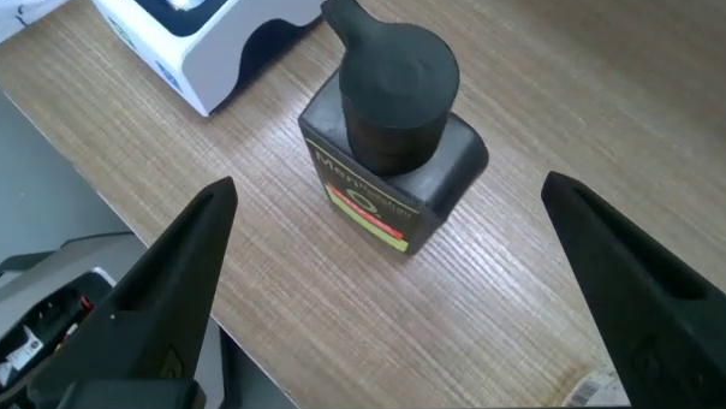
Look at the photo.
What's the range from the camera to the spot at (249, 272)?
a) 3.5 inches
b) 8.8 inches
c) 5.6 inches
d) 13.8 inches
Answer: b)
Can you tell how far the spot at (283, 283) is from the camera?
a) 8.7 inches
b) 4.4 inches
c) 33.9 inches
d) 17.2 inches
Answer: a)
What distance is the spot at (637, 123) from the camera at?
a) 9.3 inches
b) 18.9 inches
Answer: a)
